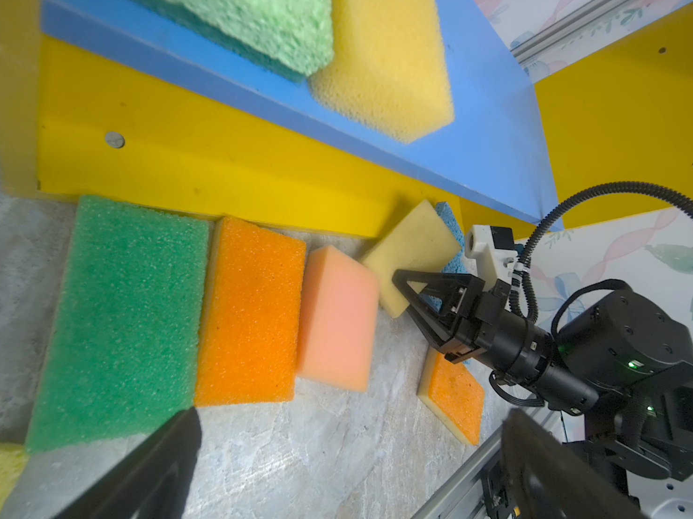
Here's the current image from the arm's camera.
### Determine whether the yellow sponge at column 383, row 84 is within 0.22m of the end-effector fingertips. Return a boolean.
true

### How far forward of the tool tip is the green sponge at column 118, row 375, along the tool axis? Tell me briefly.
Roughly 0.057m.

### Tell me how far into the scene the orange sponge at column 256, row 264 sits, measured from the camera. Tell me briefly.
It's about 0.230m away.

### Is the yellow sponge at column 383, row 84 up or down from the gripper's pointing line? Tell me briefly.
Go up.

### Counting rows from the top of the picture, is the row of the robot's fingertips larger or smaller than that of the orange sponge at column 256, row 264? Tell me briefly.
The row number is larger for the robot's fingertips.

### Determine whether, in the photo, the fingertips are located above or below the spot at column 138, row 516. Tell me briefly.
In the photo, the fingertips are above the spot at column 138, row 516.

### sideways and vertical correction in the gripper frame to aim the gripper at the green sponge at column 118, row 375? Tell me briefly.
Shift 0.118m left and 0.041m down.

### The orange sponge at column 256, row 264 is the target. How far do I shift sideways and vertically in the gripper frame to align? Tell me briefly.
The gripper should go 0.066m left and 0.027m down.

